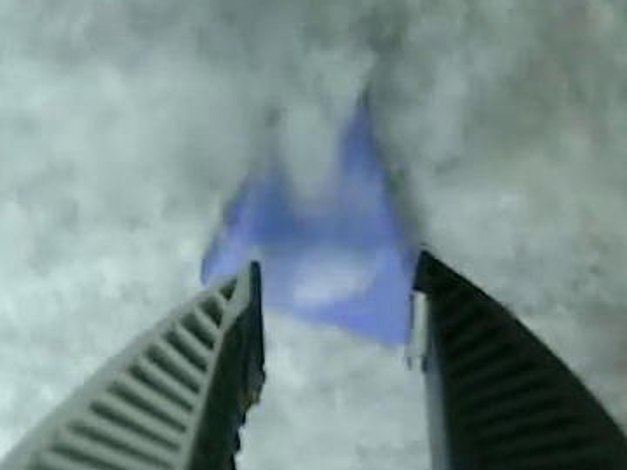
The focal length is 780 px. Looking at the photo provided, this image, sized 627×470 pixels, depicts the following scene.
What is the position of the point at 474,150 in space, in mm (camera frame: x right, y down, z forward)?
(26, -13, 124)

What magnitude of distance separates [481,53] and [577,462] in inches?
2.24

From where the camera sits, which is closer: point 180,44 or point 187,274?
point 180,44

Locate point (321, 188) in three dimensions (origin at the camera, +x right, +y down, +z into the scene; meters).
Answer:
(0.001, -0.007, 0.127)

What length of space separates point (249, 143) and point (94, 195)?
28 millimetres

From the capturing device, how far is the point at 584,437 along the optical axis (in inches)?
3.55

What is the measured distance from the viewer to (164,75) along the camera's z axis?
0.375 ft

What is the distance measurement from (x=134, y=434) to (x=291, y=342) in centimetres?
6.7

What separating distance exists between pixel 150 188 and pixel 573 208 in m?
0.071

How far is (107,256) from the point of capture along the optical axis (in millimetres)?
141

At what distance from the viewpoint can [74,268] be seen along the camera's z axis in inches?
5.65

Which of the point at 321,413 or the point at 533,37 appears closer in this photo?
the point at 533,37

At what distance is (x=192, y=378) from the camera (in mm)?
102

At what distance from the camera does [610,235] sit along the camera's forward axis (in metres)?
0.138

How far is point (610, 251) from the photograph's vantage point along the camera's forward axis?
0.141 meters

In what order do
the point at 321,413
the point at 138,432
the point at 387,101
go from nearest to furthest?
the point at 138,432, the point at 387,101, the point at 321,413

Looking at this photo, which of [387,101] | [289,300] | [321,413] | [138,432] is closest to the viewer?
[138,432]

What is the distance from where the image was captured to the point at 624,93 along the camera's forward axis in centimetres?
11.6

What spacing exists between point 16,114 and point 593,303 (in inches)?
4.26

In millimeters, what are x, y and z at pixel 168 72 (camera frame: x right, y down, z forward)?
(-21, -24, 114)

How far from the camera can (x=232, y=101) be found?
118 millimetres
